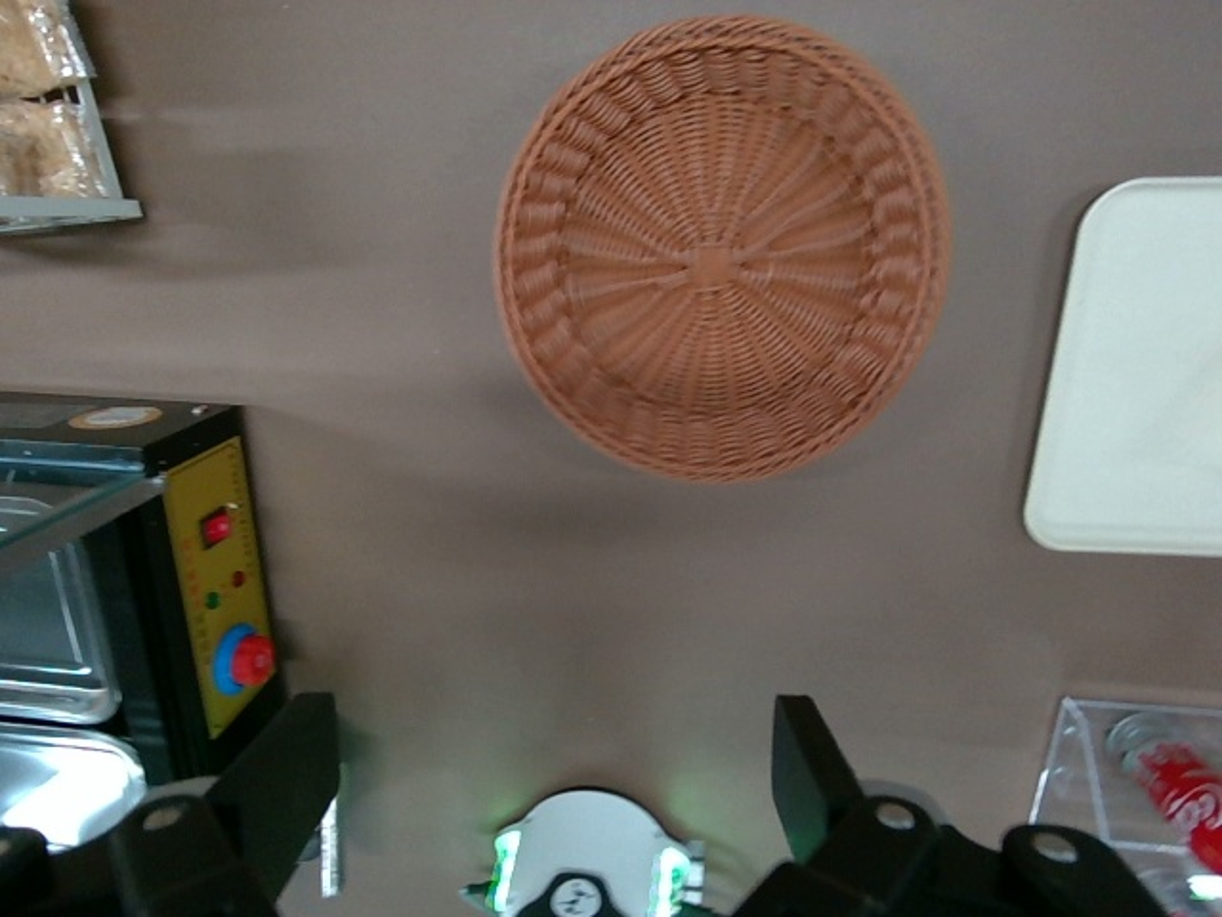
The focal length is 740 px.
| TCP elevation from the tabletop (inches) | 16.7 |
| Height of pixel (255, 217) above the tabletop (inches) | 0.0 |
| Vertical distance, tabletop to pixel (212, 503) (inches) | 2.2 |
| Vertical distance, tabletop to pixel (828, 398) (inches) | 1.4 |
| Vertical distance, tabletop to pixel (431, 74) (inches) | 0.0 |
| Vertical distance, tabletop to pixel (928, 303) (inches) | 2.4 |
